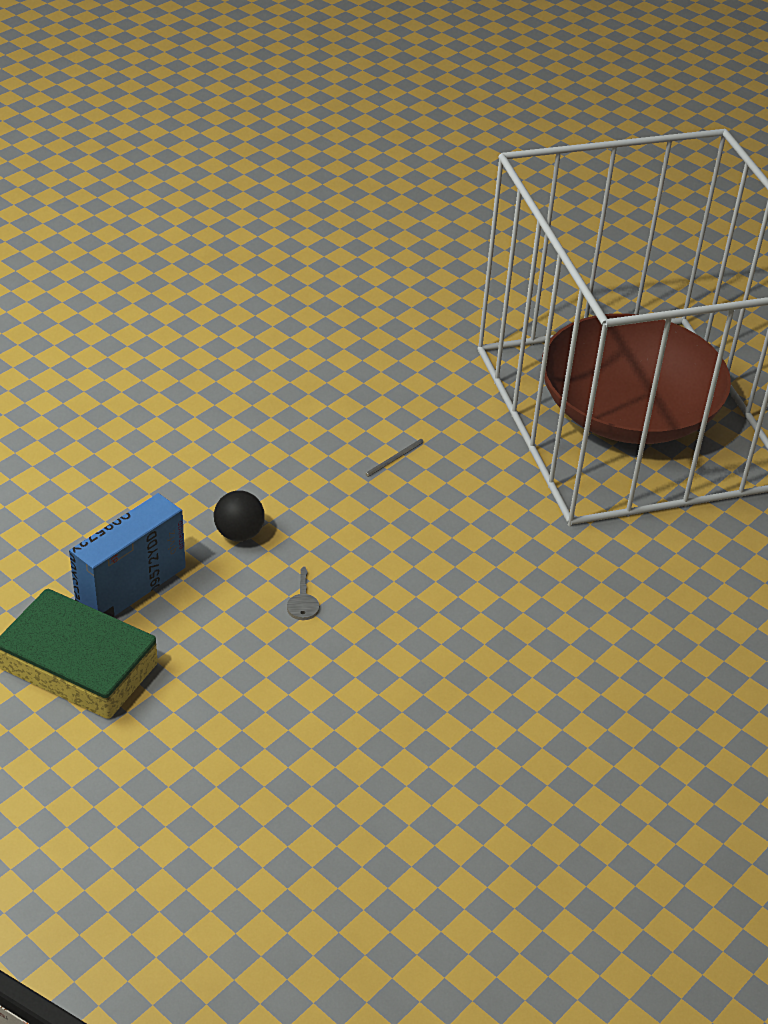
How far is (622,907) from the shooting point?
1.099 meters

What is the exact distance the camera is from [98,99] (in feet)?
6.114

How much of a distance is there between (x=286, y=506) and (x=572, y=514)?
0.246 meters

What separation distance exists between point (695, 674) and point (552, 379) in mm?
348

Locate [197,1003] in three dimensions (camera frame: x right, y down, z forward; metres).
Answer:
(-0.121, 0.319, 1.032)

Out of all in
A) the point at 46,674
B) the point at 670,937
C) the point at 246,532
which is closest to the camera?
the point at 670,937

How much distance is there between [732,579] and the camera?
4.385 feet

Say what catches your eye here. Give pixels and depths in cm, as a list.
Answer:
- box [129, 556]: 124.7 cm

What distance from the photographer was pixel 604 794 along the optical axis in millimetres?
1168

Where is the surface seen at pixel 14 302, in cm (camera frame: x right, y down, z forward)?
(-36.5, -20.7, 157.0)

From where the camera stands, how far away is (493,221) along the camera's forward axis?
1.443 metres

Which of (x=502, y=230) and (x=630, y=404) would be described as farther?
(x=502, y=230)

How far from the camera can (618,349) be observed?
153.1 cm

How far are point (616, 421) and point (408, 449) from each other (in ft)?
0.655

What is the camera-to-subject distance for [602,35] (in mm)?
2041

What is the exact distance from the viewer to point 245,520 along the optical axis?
4.309 ft

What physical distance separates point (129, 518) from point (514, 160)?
0.767 m

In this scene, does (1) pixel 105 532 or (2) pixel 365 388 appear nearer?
(1) pixel 105 532
